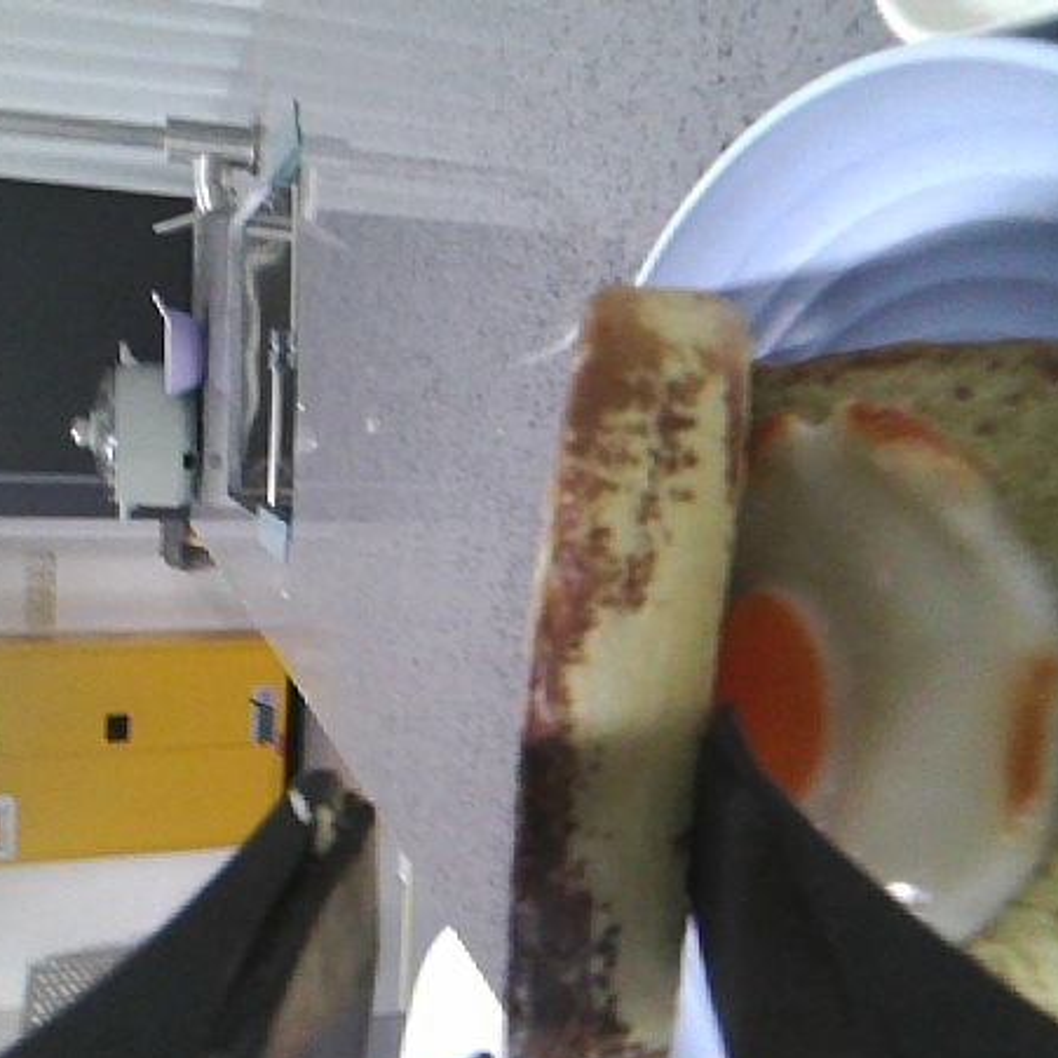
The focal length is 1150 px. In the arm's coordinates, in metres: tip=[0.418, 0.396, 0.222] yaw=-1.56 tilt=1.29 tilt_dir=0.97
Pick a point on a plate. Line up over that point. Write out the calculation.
Plate: pixel (955, 188)
Spot straight below the gripper: (572, 851)
Error right in the image ≈ -0.020 m (as if seen from straight overhead; perspective puts the point's pixel right of the landing spot)
Error up in the image ≈ 0.096 m
Image right, in the arm's axes = (cos(yaw), sin(yaw)) = (cos(-1.56), sin(-1.56)) = (0.011, -1.000)
Image up, in the arm's axes = (-sin(yaw), cos(yaw)) = (1.000, 0.011)
Move = error right × image right + error up × image up = -0.020 × (0.011, -1.000) + 0.096 × (1.000, 0.011) = (0.096, 0.021) m
New position = tip + move = (0.418, 0.396) + (0.096, 0.021) = (0.514, 0.417) m
Distance to move = √(0.096² + 0.021²) = 0.098 m
Lined up already (within 0.02 m)? 0.098 ≥ 0.02, so no
